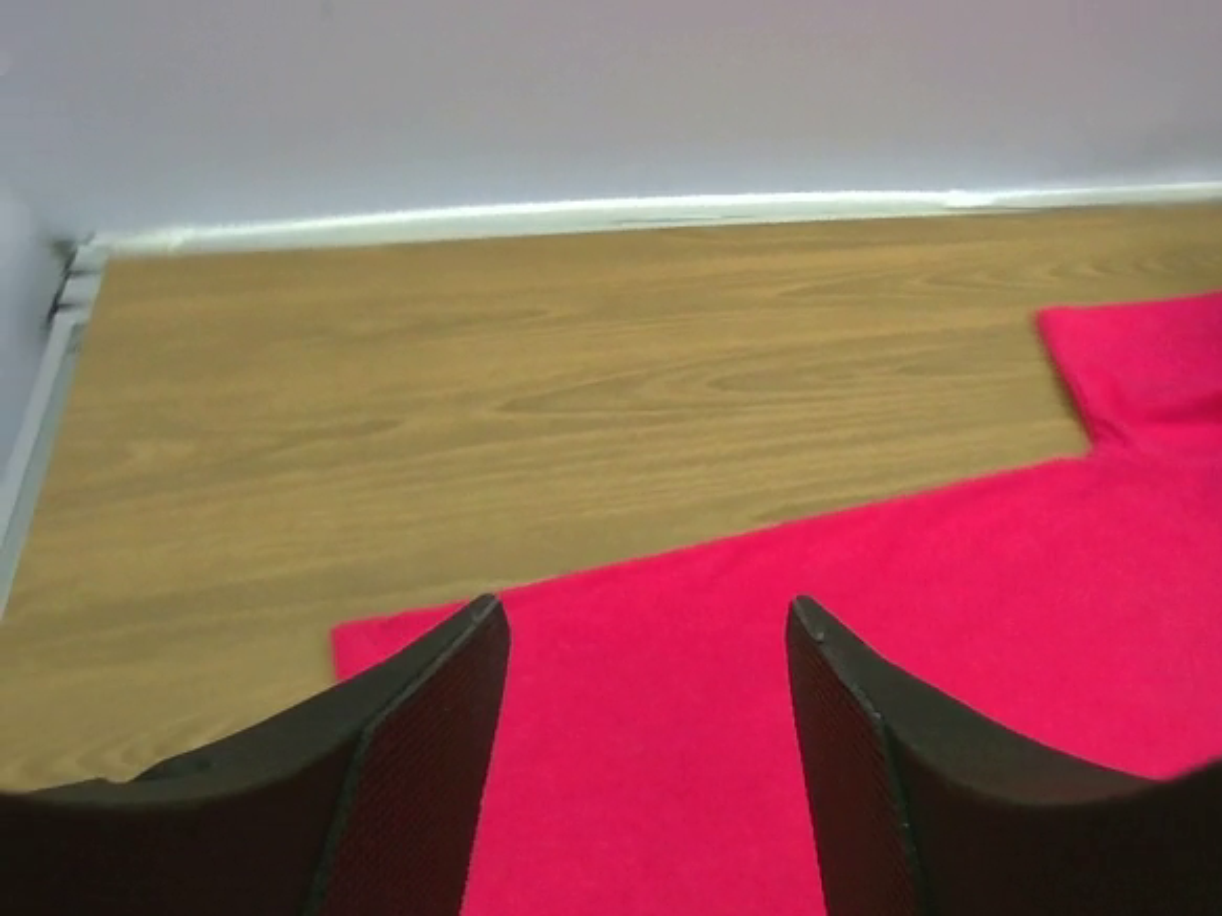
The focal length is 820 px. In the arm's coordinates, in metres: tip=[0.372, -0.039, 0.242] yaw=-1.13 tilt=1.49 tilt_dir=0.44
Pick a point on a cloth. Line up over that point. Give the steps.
Cloth: pixel (944, 629)
Where the gripper would land: (618, 876)
Offset right in the image ≈ 0.154 m
Offset up in the image ≈ 0.114 m
Image right, in the arm's axes = (cos(yaw), sin(yaw)) = (cos(-1.13), sin(-1.13)) = (0.427, -0.904)
Image up, in the arm's axes = (-sin(yaw), cos(yaw)) = (0.904, 0.427)
Move = offset right × image right + offset up × image up = 0.154 × (0.427, -0.904) + 0.114 × (0.904, 0.427) = (0.169, -0.091) m
Goal = tip + move = (0.372, -0.039) + (0.169, -0.091) = (0.541, -0.130) m
Distance to move = √(0.169² + (-0.091)²) = 0.192 m
Lined up before moving (within 0.02 m)? 0.192 ≥ 0.02, so no
